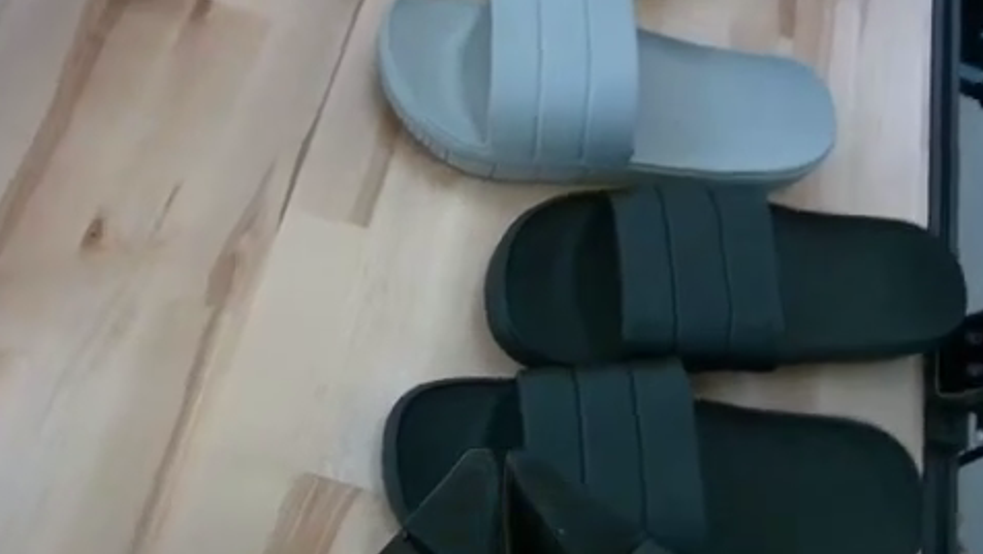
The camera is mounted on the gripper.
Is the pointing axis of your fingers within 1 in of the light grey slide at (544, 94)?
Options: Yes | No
No
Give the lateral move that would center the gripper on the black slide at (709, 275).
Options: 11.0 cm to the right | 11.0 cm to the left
11.0 cm to the right
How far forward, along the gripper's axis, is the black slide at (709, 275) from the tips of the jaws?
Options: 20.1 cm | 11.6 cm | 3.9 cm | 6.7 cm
20.1 cm
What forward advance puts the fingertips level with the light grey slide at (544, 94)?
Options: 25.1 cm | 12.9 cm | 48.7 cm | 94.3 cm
25.1 cm
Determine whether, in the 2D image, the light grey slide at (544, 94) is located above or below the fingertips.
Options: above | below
above
